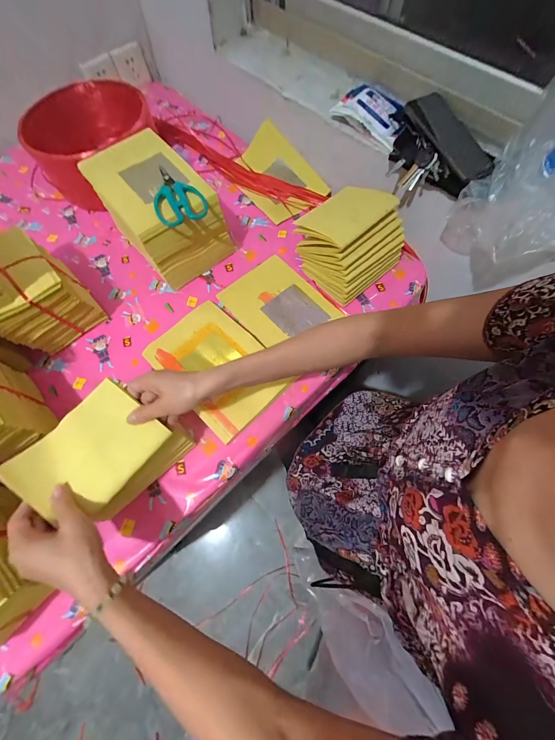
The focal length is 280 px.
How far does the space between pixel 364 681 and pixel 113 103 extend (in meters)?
1.28

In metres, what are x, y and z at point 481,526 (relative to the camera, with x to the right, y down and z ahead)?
(0.142, 0.109, 0.198)

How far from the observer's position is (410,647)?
0.30 metres

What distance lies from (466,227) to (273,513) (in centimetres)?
108.2

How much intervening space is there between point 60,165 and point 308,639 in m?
1.50

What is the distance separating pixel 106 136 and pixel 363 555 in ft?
3.51

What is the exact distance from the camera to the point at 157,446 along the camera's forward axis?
378mm

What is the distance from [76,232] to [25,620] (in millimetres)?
697

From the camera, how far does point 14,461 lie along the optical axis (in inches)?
13.29

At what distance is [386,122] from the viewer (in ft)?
1.70

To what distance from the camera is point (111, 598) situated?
0.27 metres

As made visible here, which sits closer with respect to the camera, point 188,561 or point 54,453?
point 54,453

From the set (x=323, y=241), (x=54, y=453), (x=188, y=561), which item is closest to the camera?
(x=54, y=453)

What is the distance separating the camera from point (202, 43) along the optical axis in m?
0.73

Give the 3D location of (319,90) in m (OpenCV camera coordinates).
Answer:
(0.091, -0.610, 0.620)

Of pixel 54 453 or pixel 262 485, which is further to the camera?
pixel 262 485

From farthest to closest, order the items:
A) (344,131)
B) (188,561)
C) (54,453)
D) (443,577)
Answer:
(188,561) → (344,131) → (54,453) → (443,577)

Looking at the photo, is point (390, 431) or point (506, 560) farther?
point (390, 431)

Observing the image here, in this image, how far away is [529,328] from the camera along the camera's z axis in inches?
9.43

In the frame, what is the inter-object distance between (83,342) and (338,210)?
20.78 inches

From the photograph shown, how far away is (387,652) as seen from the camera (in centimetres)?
51.4

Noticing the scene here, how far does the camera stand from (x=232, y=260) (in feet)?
1.96

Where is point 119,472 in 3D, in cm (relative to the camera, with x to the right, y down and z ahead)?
(-20.1, 13.0, 36.0)
